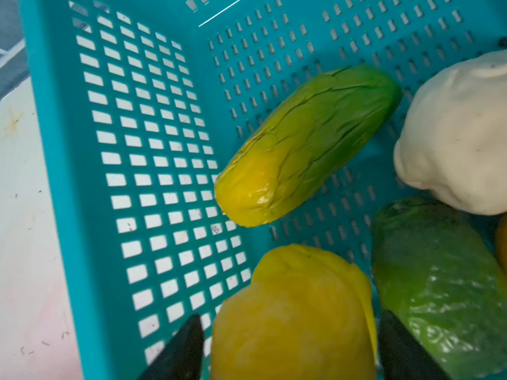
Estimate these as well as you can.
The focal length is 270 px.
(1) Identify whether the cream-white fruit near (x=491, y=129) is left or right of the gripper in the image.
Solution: Right.
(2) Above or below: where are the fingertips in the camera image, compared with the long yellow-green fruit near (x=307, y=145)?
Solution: Below.
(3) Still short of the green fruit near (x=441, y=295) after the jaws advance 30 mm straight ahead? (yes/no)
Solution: No.
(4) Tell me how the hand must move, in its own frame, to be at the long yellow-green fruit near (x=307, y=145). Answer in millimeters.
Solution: 13 mm to the right, 34 mm up, 71 mm forward.
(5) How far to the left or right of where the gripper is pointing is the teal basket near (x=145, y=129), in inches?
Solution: 3.1 in to the left.
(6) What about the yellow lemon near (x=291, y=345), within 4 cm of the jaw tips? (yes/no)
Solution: Yes.
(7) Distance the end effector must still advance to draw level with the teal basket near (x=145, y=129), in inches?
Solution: 3.4 in.
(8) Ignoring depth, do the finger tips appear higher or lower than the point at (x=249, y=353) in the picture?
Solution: Higher.
